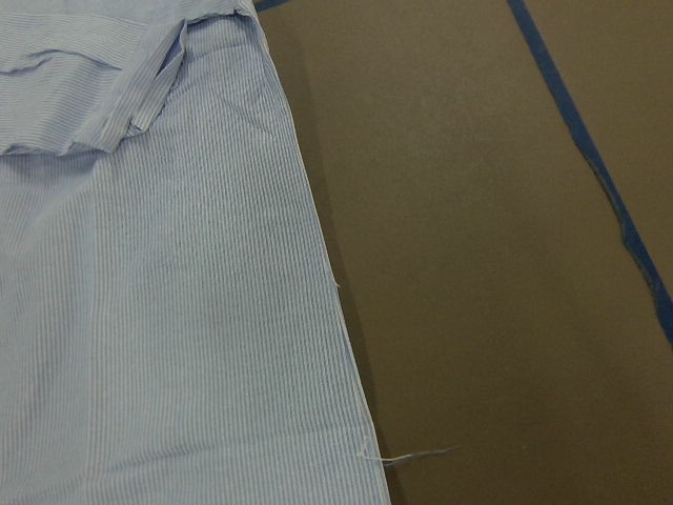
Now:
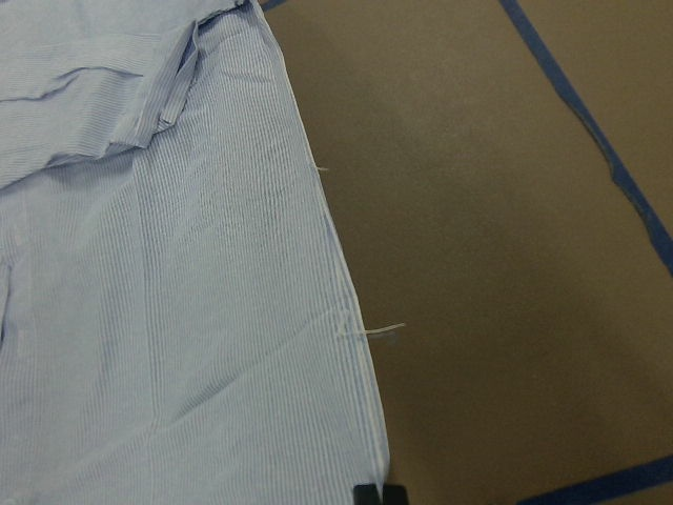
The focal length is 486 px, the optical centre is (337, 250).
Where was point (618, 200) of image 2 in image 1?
[628, 267]
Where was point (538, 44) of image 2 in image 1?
[557, 82]
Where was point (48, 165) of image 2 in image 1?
[8, 153]
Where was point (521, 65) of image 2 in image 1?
[536, 103]
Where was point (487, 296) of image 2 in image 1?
[480, 357]
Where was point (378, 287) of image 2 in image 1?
[363, 334]
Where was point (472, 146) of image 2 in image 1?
[477, 188]
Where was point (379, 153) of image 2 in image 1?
[376, 183]
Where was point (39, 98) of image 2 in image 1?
[8, 73]
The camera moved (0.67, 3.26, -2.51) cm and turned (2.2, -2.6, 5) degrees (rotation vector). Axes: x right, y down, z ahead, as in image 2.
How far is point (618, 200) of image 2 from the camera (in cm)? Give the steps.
Match in image 1: (628, 267)
Lens distortion: small
With the camera's turn undone = (628, 267) rotated by (-2.2, 2.6, -5) degrees = (660, 259)
Disparity in y = 259 - 200 = 59 px
Pixels from centre = 259 - 250 = 9 px
Depth = (focal length * move down - pixels from centre * move ahead) / disparity = (486 * 3.26 - 9 * (-2.51)) / 59 = (1584.36 - (-22.59)) / 59 = 1606.95 / 59 = 27.2 cm
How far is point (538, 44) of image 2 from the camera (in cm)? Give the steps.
Match in image 1: (557, 82)
Lens distortion: small
With the camera's turn undone = (557, 82) rotated by (-2.2, 2.6, -5) degrees = (566, 80)
Disparity in y = 80 - 44 = 36 px
Pixels from centre = 80 - 250 = -170 px
Depth = (focal length * move down - pixels from centre * move ahead) / disparity = (486 * 3.26 - (-170) * (-2.51)) / 36 = (1584.36 - 426.7) / 36 = 1157.66 / 36 = 32.2 cm
